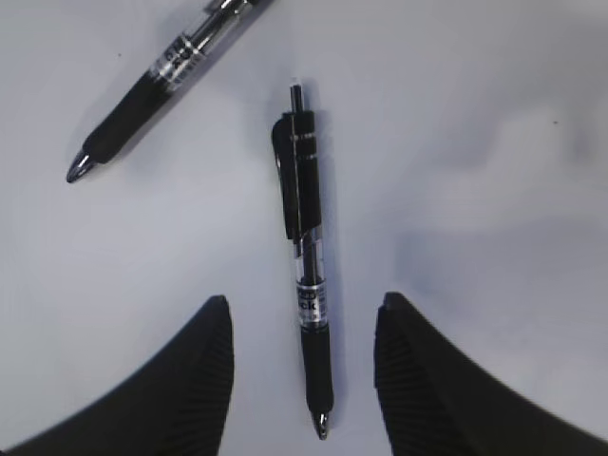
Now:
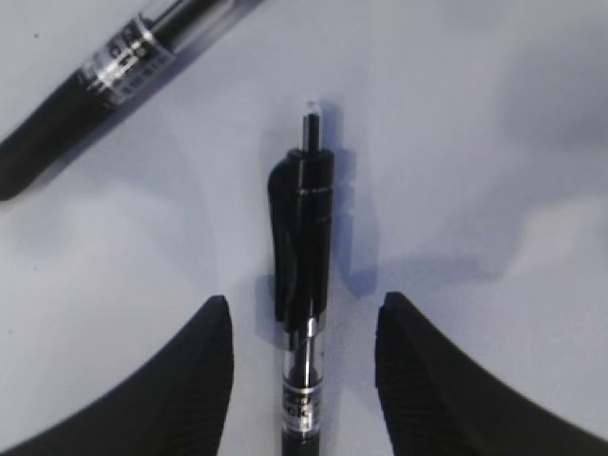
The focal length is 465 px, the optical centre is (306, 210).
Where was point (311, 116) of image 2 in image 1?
[295, 86]
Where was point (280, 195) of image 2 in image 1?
[280, 142]
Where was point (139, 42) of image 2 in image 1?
[183, 49]
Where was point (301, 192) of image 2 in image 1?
[294, 137]
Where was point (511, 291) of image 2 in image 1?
[455, 203]
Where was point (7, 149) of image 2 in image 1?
[104, 128]
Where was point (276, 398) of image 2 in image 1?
[295, 304]
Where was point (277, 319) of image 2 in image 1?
[288, 239]
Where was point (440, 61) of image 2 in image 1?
[379, 42]
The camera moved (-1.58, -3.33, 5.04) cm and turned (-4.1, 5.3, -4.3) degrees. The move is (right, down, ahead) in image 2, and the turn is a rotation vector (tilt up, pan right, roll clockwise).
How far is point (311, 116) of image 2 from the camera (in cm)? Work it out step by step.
Same point in image 1: (295, 86)
Lens distortion: small
Corrected for the turn = (295, 86) rotated by (4.1, -5.3, 4.3) degrees = (262, 47)
Parallax in y = 47 - 116 = -69 px
Pixels from centre = 47 - 210 = -163 px
Depth = (focal length * move down - pixels from centre * move ahead) / parallax = (465 * (-3.33) - (-163) * 5.04) / (-69) = (-1548.45 - (-821.52)) / (-69) = -726.93 / (-69) = 10.5 cm
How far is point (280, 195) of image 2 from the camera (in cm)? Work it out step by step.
Same point in image 1: (280, 142)
Lens distortion: small
Corrected for the turn = (280, 142) rotated by (4.1, -5.3, 4.3) degrees = (242, 103)
Parallax in y = 103 - 195 = -92 px
Pixels from centre = 103 - 210 = -107 px
Depth = (focal length * move down - pixels from centre * move ahead) / parallax = (465 * (-3.33) - (-107) * 5.04) / (-92) = (-1548.45 - (-539.28)) / (-92) = -1009.17 / (-92) = 11.0 cm
